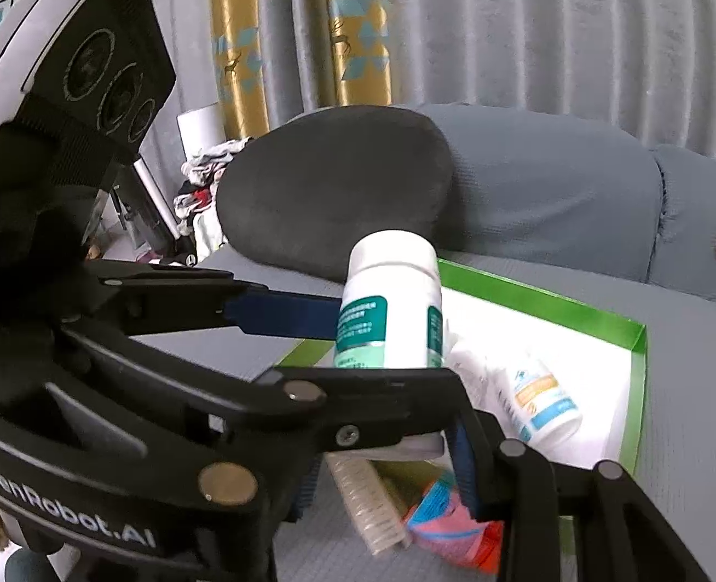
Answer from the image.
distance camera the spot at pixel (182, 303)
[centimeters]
around 10.9 cm
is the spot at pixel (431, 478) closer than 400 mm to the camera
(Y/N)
Y
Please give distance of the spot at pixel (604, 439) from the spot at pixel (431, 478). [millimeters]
around 167 mm
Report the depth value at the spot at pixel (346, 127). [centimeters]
around 48.5 cm
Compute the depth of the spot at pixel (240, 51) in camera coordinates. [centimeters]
around 91.9 cm
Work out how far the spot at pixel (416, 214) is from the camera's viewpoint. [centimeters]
around 37.0 cm
